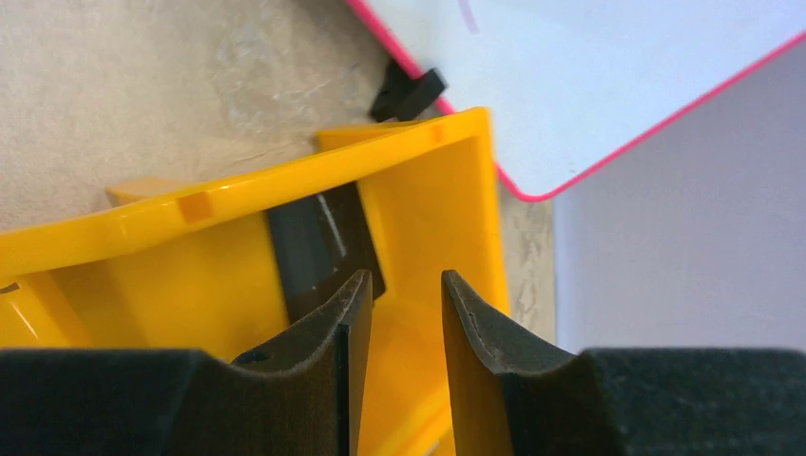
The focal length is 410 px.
<question>What's the fingertip-to-target distance if the target is the black card at (308, 249)? A rough figure will do.</question>
<answer>Roughly 75 millimetres</answer>
